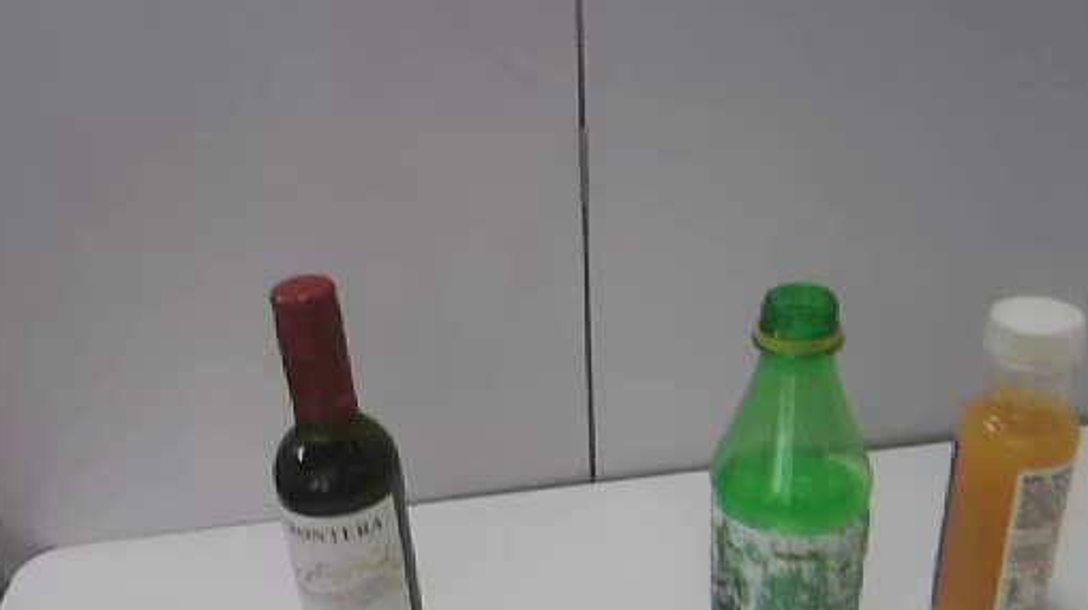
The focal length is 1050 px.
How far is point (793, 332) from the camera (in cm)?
39.4
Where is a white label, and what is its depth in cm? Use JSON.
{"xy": [348, 557], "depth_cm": 49.8}
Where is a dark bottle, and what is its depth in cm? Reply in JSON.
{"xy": [337, 471], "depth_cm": 48.5}
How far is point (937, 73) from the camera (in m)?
0.616
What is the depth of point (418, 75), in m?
0.590
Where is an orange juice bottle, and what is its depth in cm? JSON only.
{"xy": [1018, 433], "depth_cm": 49.2}
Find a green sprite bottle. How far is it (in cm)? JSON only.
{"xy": [791, 469], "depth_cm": 39.9}
